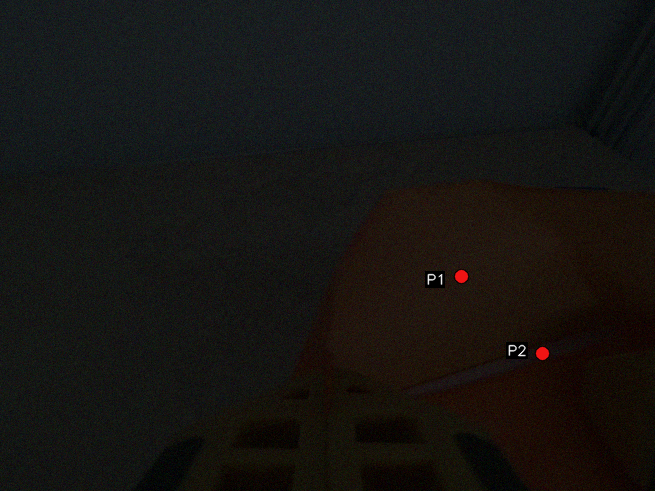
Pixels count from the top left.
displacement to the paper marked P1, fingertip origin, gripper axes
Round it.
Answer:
4 cm to the right, then 1 cm up, then 4 cm forward
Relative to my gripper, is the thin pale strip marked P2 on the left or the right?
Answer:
right
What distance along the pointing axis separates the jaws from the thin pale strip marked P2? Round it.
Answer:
4 cm
